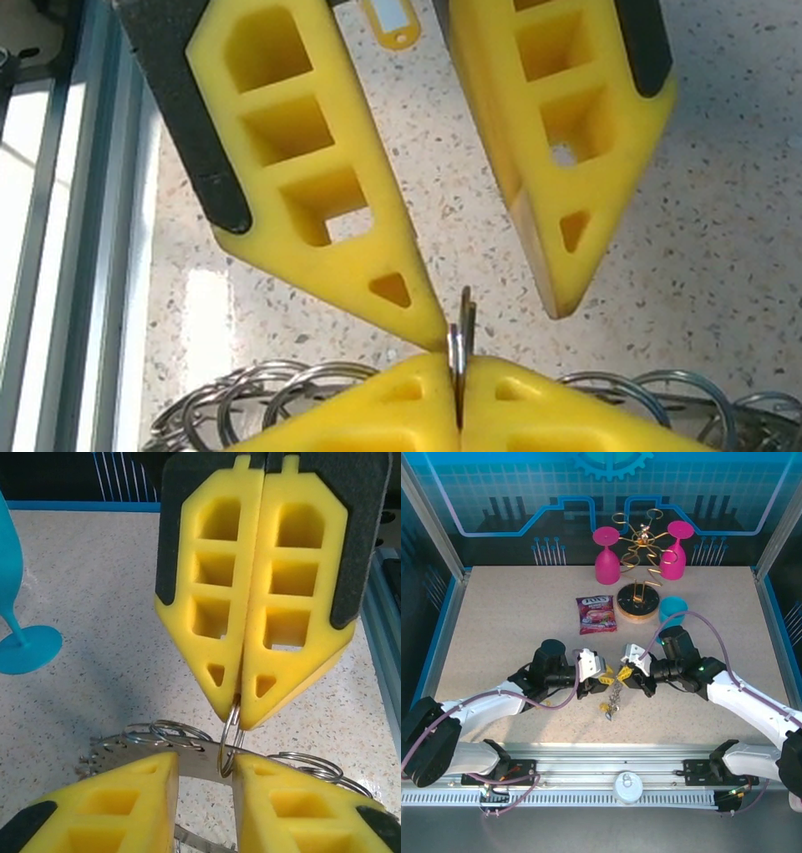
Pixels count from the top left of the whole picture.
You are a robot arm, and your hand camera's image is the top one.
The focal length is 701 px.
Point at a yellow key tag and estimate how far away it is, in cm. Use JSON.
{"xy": [383, 25], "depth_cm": 35.2}
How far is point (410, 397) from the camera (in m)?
0.081
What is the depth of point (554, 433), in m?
0.071
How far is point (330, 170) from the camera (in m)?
0.098
